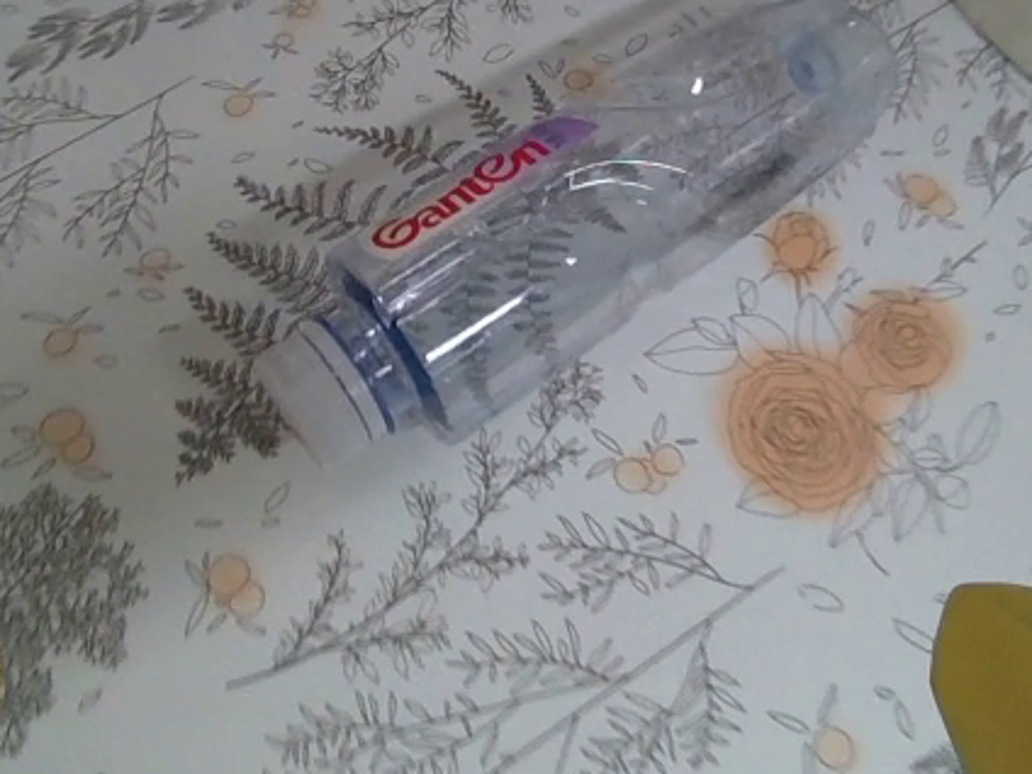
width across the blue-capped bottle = 53 millimeters
